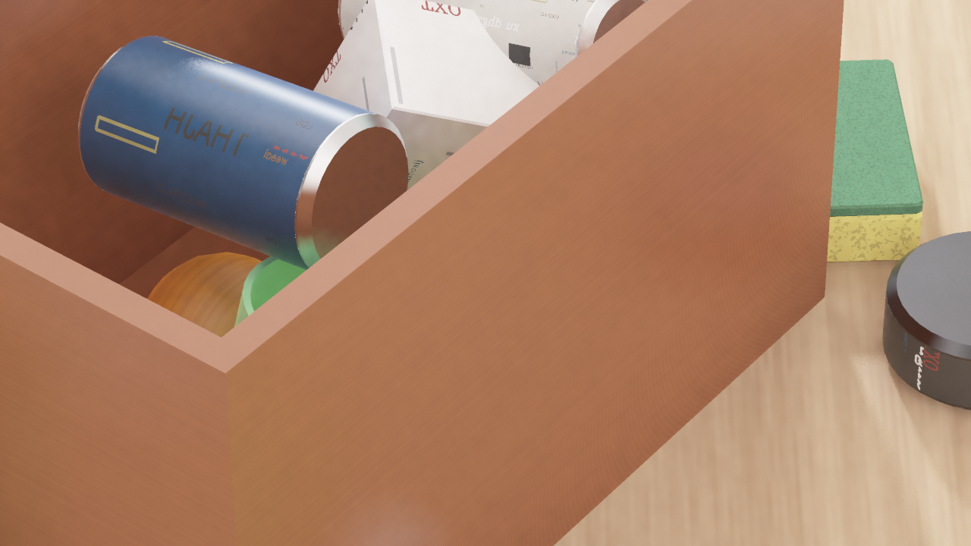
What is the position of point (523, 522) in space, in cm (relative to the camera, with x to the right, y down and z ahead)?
(1.5, 9.8, 148.6)

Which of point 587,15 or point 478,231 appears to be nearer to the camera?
point 478,231

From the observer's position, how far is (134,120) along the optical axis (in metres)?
1.47

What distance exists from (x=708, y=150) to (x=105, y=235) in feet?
0.93

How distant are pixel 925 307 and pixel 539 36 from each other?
0.20 meters

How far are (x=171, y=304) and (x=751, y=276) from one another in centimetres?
24.1

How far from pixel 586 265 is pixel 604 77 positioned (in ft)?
0.28

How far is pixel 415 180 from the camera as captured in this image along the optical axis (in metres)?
1.52

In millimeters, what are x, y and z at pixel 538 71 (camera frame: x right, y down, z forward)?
(21, -81, 1526)

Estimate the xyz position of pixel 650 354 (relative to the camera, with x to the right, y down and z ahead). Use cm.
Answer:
(6.6, 3.3, 151.9)

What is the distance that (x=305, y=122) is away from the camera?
1.44 metres

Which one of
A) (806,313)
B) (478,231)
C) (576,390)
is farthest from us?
(806,313)

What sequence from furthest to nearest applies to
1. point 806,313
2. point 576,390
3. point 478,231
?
point 806,313 → point 576,390 → point 478,231

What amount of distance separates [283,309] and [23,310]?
0.10m

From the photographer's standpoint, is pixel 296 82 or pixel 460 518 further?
pixel 296 82

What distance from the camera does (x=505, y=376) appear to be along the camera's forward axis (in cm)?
142.6

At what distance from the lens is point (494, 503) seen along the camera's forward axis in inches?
57.47

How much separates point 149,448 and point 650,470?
298 mm

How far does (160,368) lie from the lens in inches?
50.68

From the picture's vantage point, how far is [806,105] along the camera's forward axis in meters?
1.54

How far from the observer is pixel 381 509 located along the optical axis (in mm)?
1389

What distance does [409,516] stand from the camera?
1.41 meters

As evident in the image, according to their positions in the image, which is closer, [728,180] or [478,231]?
[478,231]
